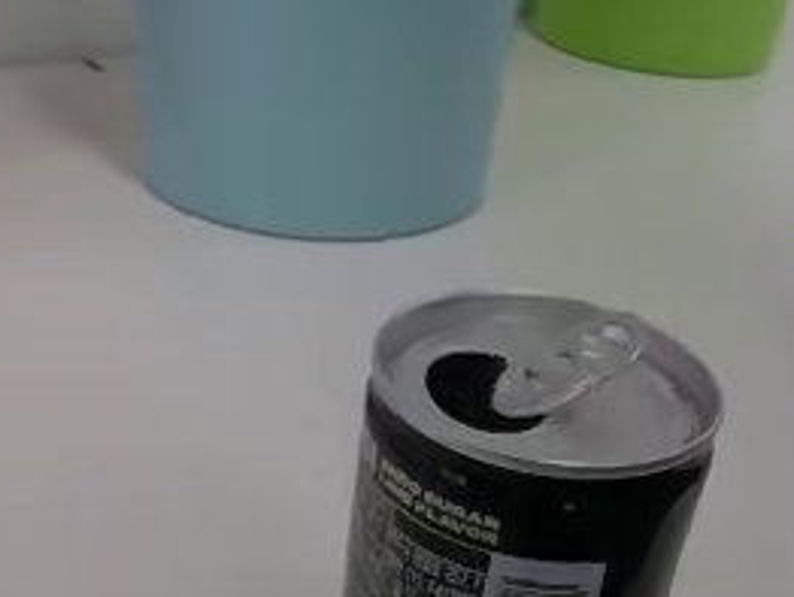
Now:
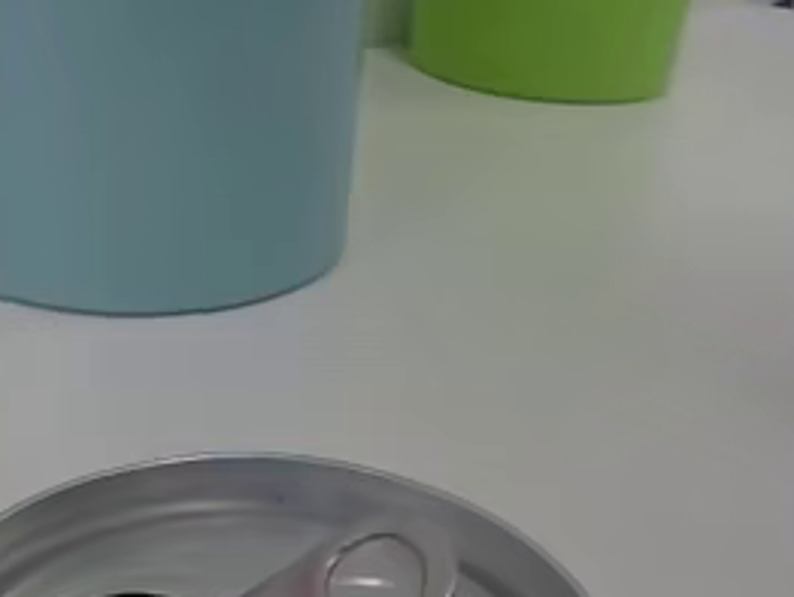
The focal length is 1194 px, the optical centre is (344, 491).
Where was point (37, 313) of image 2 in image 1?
[245, 235]
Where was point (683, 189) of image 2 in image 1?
[776, 156]
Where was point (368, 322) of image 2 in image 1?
[509, 255]
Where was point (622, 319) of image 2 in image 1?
[717, 262]
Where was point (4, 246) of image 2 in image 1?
[223, 181]
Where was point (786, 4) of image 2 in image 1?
out of view
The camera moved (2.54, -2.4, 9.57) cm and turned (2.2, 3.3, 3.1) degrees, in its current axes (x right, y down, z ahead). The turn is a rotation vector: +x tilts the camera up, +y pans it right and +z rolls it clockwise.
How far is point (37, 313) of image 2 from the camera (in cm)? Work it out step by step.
Same point in image 1: (245, 235)
Lens distortion: small
Without the rotation = (245, 235) rotated by (-2.2, -3.3, -3.1) degrees = (164, 289)
Disparity in x = 164 − 37 = 127 px
Pixels from centre = 164 − 344 = -180 px
Depth = (focal length × move right − pixels from centre × move ahead) / disparity = (1194 × 2.54 − (-180) × 9.57) / 127 = (3032.76 − (-1722.6)) / 127 = 4755.36 / 127 = 37.4 cm
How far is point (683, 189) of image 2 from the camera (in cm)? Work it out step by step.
Same point in image 1: (776, 156)
Lens distortion: small
Without the rotation = (776, 156) rotated by (-2.2, -3.3, -3.1) degrees = (679, 190)
Disparity in x = 679 − 683 = -4 px, too small to triangulate
Depth by eye ≈ 51.7 cm
